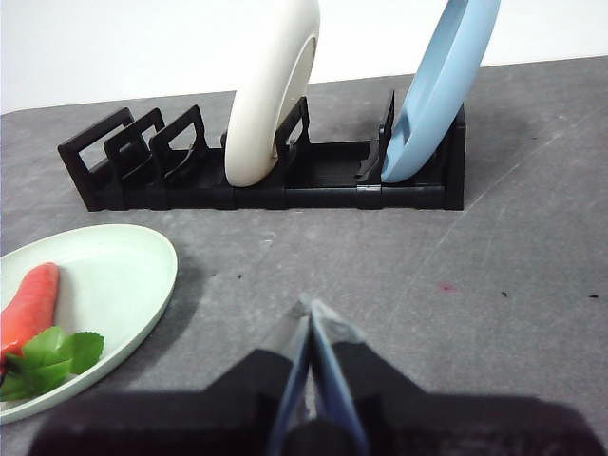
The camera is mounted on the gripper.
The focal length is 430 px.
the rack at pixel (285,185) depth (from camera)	0.420m.
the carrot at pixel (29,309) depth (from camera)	0.297m.
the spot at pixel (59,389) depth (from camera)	0.247m.
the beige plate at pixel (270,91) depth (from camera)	0.332m.
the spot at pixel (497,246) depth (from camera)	0.327m.
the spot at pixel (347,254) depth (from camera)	0.348m.
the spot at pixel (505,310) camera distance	0.275m.
